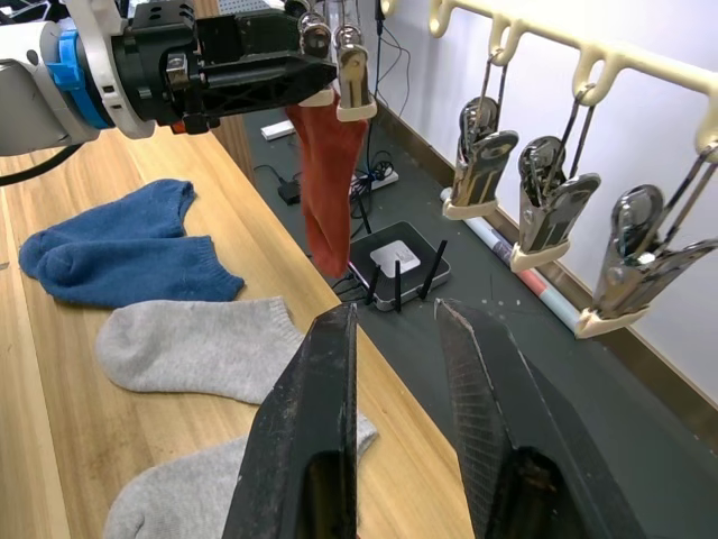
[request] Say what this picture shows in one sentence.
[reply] A robot gripper's view of socks on a wooden table beside a hanging rack of metal clips, with one red sock hanging from the clips.
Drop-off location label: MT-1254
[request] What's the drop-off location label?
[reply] The drop-off location label is MT-1254.
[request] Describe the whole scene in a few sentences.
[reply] Blue and grey socks lie on a light wooden table at left, and a rust-red sock hangs from metal clips near a second black gripper at the top. More clips hang from a cream plastic rack at right, and two black gripper fingers reach in from the bottom. On the dark floor below are a box with black antennas, some cables and a long tube near a white wall.
[request] Does the point at 183,37 fall at a range of less than 9 centimetres from the camera? Yes or no?
[reply] no
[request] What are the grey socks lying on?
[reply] The wooden table
